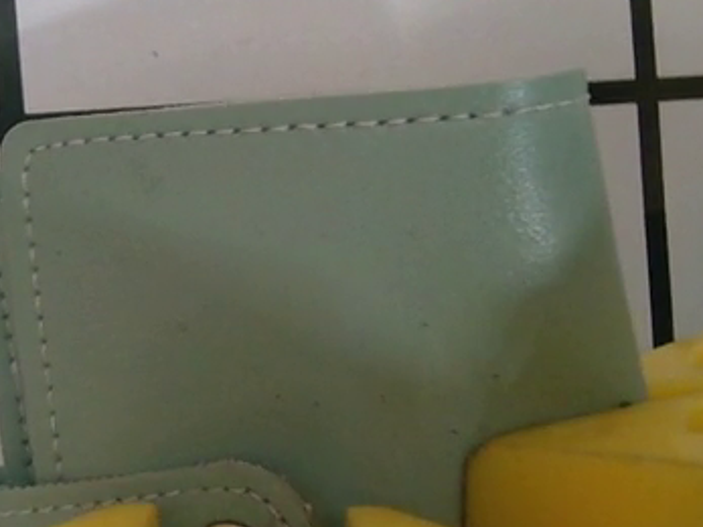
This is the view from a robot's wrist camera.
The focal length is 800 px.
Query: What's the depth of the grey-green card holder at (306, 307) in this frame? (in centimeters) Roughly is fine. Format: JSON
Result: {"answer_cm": 9}
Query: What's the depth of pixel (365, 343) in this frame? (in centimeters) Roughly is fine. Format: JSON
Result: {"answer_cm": 9}
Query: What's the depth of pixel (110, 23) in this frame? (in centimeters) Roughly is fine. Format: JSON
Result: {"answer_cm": 11}
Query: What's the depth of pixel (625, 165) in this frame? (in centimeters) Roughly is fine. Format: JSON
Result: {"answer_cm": 14}
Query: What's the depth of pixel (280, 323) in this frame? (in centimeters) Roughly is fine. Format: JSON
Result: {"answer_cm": 9}
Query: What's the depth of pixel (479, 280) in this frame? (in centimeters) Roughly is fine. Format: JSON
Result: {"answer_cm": 9}
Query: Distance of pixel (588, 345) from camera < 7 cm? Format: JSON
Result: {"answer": false}
